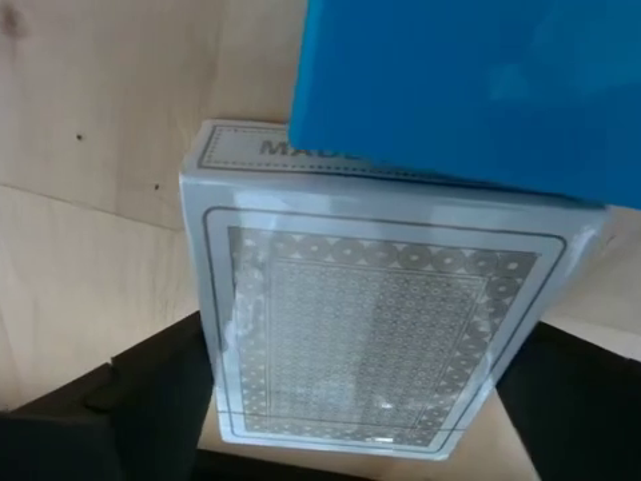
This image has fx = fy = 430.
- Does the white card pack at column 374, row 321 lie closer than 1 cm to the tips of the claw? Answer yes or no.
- No.
